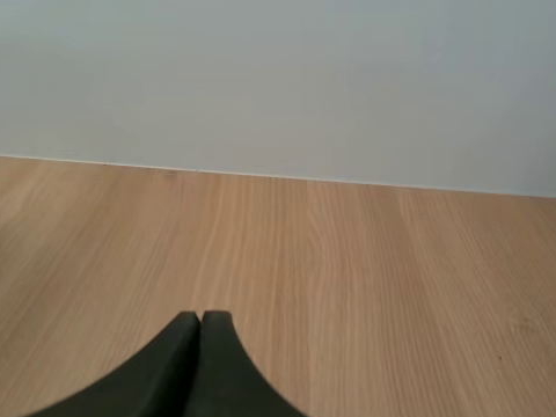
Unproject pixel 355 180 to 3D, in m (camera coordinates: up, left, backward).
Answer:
(0.027, -0.073, -0.434)

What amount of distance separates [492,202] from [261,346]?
273 mm

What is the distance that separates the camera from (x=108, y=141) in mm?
422

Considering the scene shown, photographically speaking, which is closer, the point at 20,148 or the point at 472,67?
the point at 472,67

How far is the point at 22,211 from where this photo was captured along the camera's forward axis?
0.36 meters

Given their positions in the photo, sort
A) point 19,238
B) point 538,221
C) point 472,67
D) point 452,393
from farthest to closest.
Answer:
point 538,221 > point 472,67 > point 19,238 > point 452,393

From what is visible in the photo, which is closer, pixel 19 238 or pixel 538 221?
pixel 19 238

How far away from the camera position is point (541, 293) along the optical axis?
326mm

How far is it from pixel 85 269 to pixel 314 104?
229mm

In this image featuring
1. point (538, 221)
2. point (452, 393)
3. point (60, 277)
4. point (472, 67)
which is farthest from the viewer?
point (538, 221)

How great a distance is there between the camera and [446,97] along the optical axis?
383mm

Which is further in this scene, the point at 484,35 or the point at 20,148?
the point at 20,148

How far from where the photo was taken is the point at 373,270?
0.33 metres

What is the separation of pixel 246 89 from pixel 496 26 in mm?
201

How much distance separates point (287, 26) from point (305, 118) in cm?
8.1

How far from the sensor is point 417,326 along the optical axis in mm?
292

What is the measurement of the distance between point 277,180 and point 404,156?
4.69 inches

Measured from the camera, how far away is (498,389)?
0.26 m

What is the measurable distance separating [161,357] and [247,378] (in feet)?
0.06

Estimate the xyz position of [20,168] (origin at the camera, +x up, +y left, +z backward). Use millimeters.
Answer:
(39, 250, -420)

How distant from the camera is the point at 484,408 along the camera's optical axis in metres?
0.25

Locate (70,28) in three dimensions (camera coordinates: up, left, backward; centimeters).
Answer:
(14.9, 17.2, -36.0)

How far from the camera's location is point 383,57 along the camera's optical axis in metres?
0.36
